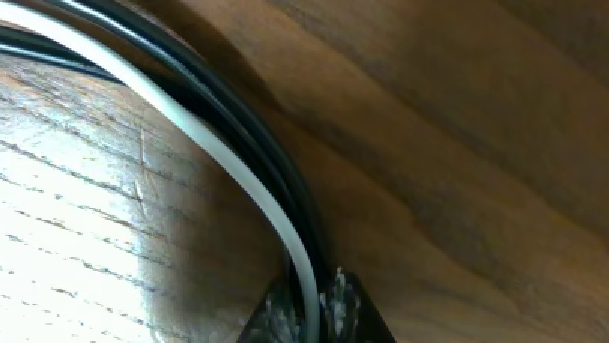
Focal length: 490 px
**Could you tell me how far apart the point at (65, 68) and the point at (490, 107) really are?**
7.7 cm

**Checking: how far is the point at (510, 38) from my camera right now?**
9.0 cm

**At what distance from the camera does the point at (602, 336) appear?**
11.1 cm

**The point at (492, 130) is how far from the point at (316, 122)?**
3.4 cm

**For the log: distance between the point at (510, 38) and the point at (602, 107)?**
2.5 cm

